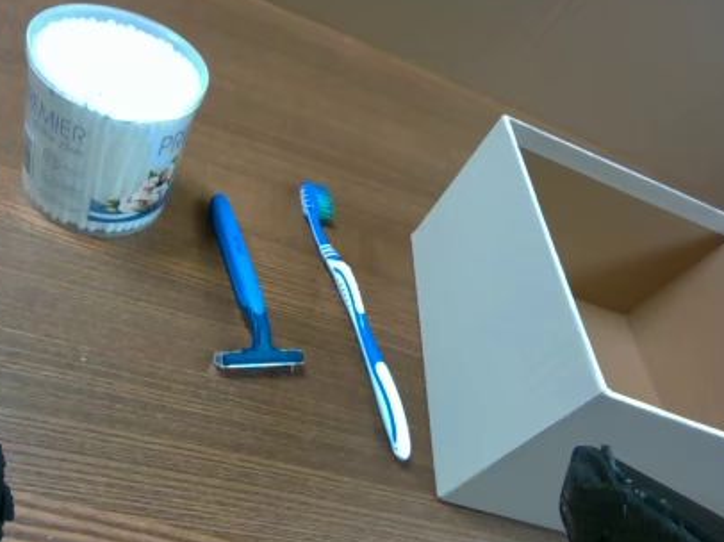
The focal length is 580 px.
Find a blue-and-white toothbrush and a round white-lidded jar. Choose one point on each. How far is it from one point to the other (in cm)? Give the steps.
Blue-and-white toothbrush: at (316, 200), depth: about 36.3 cm
Round white-lidded jar: at (118, 73), depth: about 25.3 cm
Difference across the image: about 10.1 cm
Depth difference = 36.3 - 25.3 = 11.0 cm
Distance = sqrt(difference across the image^2 + depth difference^2) = sqrt(10.1^2 + 11.0^2) = 14.9 cm
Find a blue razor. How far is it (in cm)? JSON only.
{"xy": [254, 359], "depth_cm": 26.7}
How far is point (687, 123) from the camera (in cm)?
62.8
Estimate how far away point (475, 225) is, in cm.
31.5
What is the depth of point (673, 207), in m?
0.355
